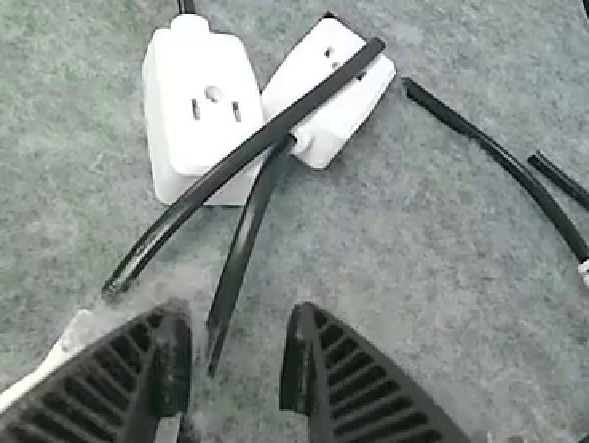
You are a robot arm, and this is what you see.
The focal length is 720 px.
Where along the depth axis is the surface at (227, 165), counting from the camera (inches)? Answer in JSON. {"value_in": 7.1}
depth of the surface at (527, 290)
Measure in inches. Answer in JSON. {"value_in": 9.6}
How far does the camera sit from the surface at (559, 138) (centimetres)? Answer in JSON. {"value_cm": 28.9}
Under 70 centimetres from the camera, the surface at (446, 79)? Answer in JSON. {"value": true}
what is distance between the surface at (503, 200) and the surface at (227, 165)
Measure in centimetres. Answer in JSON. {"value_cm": 11.9}
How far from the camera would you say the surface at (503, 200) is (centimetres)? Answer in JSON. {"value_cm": 25.8}
